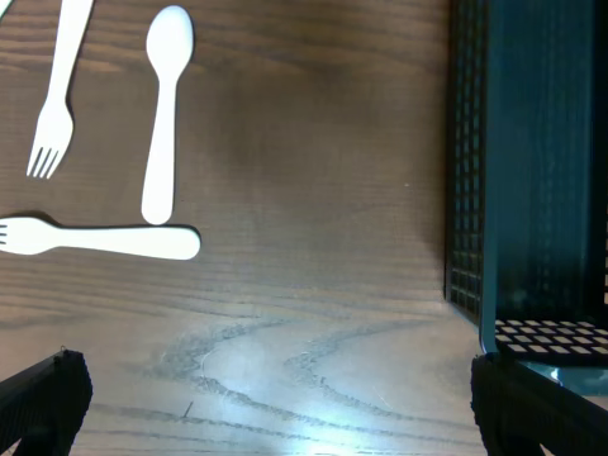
Operator: Depth to the point at (164,39), please.
Robot: 29.3 cm.
Operator: Distance from camera to the point at (52,56): does it exceed 19 cm?
Robot: Yes.
Operator: How far from the camera would you say the point at (217,379) is?
Robot: 29.7 cm.
Operator: I need to know: is the point at (484,179) over 40 cm from the camera?
Robot: No.
